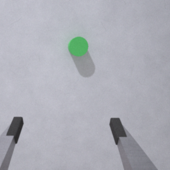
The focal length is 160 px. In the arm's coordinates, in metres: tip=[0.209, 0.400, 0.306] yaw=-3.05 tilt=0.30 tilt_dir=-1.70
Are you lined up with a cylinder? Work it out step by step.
Cylinder: pixel (78, 46)
Going straight down, the gripper lands at: (59, 70)
Offset right in the picture ≈ 0.045 m
Offset up in the picture ≈ 0.065 m
Picture right, in the arm's axes = (cos(yaw), sin(yaw)) = (cos(-3.05), sin(-3.05)) = (-0.996, -0.091)
Picture up, in the arm's axes = (-sin(yaw), cos(yaw)) = (0.091, -0.996)
Move = offset right × picture right + offset up × picture up = 0.045 × (-0.996, -0.091) + 0.065 × (0.091, -0.996) = (-0.039, -0.069) m
Target = tip + move = (0.209, 0.400) + (-0.039, -0.069) = (0.170, 0.331) m
Distance to move = √((-0.039)² + (-0.069)²) = 0.079 m
Lined up (within 0.02 m)? 0.079 ≥ 0.02, so no
